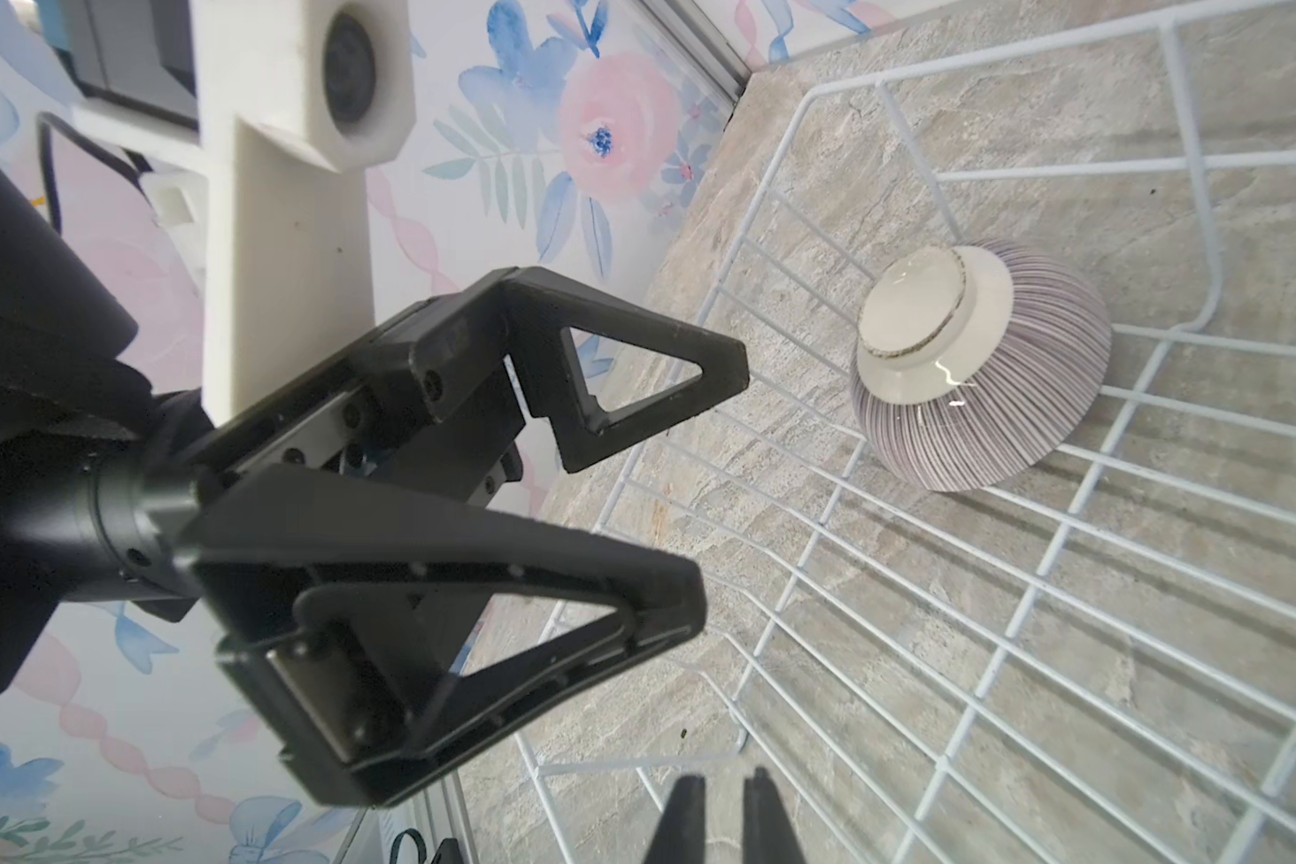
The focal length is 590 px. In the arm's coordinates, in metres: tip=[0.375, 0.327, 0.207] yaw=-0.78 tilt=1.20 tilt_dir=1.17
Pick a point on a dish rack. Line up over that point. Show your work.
Dish rack: pixel (1153, 813)
Going straight down, the gripper lands at: (1087, 845)
Offset right in the image ≈ 0.023 m
Offset up in the image ≈ 0.008 m
Image right, in the arm's axes = (cos(yaw), sin(yaw)) = (cos(-0.78), sin(-0.78)) = (0.711, -0.703)
Image up, in the arm's axes = (-sin(yaw), cos(yaw)) = (0.703, 0.711)
Move = offset right × image right + offset up × image up = 0.023 × (0.711, -0.703) + 0.008 × (0.703, 0.711) = (0.022, -0.010) m
Target = tip + move = (0.375, 0.327) + (0.022, -0.010) = (0.397, 0.317) m
Distance to move = √(0.022² + (-0.010)²) = 0.024 m
Lined up already (within 0.02 m)? 0.024 ≥ 0.02, so no
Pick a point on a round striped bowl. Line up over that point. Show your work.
Round striped bowl: pixel (959, 441)
Going straight down, the gripper lands at: (1087, 845)
Offset right in the image ≈ 0.011 m (measured parallel to the ground, though from here the point appears left of the landing spot)
Offset up in the image ≈ 0.128 m
Image right, in the arm's axes = (cos(yaw), sin(yaw)) = (cos(-0.78), sin(-0.78)) = (0.711, -0.703)
Image up, in the arm's axes = (-sin(yaw), cos(yaw)) = (0.703, 0.711)
Move = offset right × image right + offset up × image up = 0.011 × (0.711, -0.703) + 0.128 × (0.703, 0.711) = (0.098, 0.083) m
Target = tip + move = (0.375, 0.327) + (0.098, 0.083) = (0.473, 0.410) m
Distance to move = √(0.098² + 0.083²) = 0.128 m
Lined up already (within 0.02 m)? 0.128 ≥ 0.02, so no
